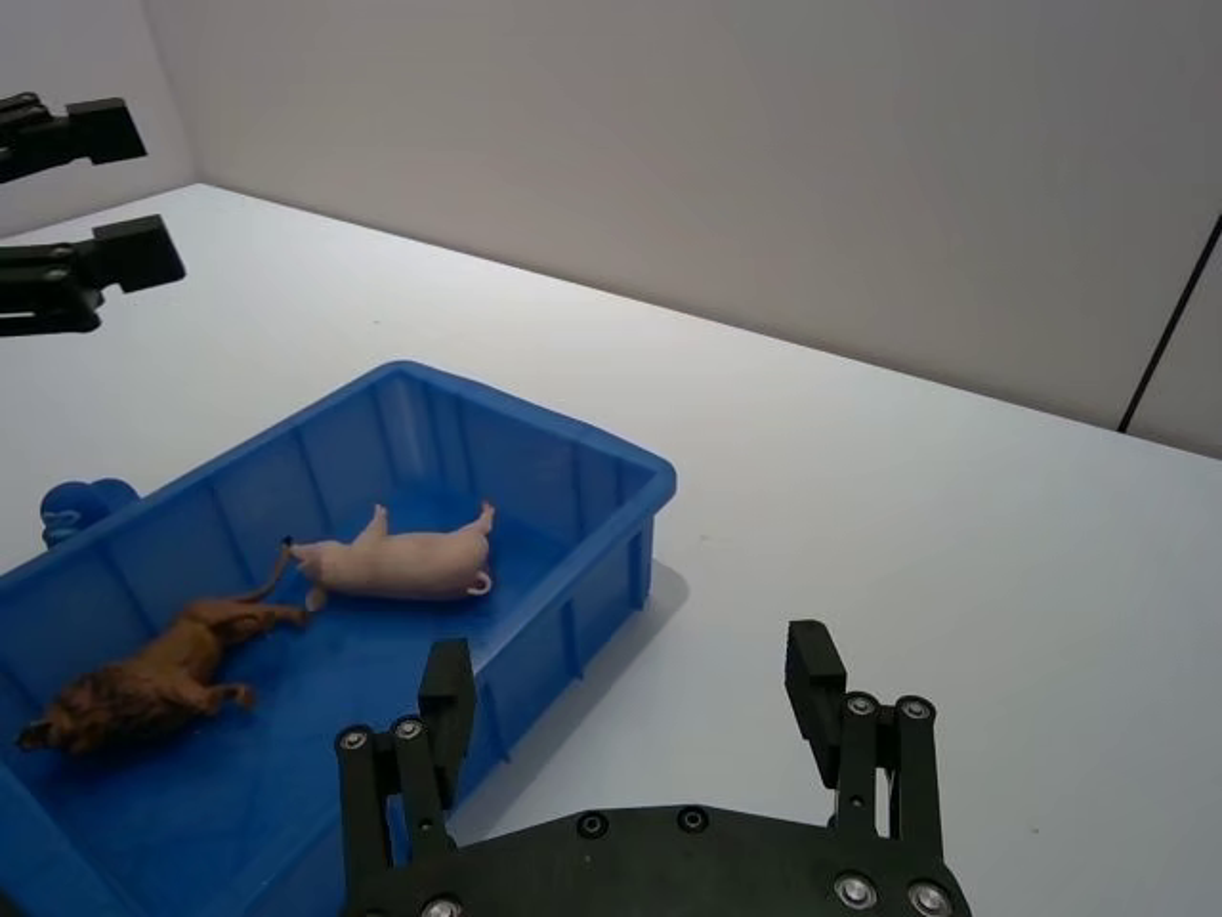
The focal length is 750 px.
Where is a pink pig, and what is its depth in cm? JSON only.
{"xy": [417, 564], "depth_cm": 34.4}
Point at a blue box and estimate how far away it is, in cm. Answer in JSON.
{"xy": [210, 822], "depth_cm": 27.7}
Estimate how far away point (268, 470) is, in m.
0.347
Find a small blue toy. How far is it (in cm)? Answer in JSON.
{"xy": [73, 505], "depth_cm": 35.8}
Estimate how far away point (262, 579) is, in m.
0.361
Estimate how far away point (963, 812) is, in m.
0.275
